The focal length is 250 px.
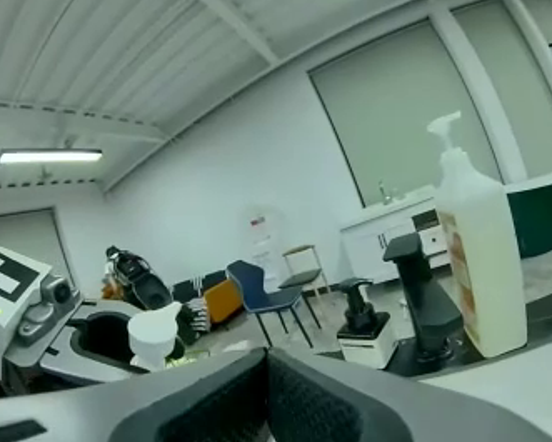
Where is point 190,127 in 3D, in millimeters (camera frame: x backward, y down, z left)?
(-3432, -1363, 1228)

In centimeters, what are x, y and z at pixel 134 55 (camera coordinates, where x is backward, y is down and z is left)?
(-194.5, -157.1, 132.6)

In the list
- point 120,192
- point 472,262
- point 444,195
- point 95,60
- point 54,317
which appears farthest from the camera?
point 120,192

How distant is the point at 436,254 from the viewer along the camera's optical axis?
2.04 m

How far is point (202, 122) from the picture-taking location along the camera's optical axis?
3.35 meters

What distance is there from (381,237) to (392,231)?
0.12 m

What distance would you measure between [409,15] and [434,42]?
422mm

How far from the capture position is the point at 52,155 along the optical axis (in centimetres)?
213.9

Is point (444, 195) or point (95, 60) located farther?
point (95, 60)

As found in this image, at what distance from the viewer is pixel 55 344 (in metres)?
0.15

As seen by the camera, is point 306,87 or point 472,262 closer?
point 472,262

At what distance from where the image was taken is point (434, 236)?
2.02 meters

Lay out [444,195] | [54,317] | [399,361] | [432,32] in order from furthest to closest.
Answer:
[432,32], [399,361], [444,195], [54,317]

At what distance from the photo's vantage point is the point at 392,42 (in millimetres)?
2424

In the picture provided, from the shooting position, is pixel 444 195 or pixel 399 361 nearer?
pixel 444 195

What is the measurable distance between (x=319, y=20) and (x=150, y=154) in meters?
3.05

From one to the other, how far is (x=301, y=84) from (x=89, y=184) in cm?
398.2

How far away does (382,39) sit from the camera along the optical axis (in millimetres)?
2456

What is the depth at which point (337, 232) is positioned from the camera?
9.339ft

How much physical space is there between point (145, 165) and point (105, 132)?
49.05 inches

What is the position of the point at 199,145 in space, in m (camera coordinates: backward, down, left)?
(-3.400, -1.067, 1.080)

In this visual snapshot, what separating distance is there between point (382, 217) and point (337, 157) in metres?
0.97

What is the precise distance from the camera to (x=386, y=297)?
2185 millimetres
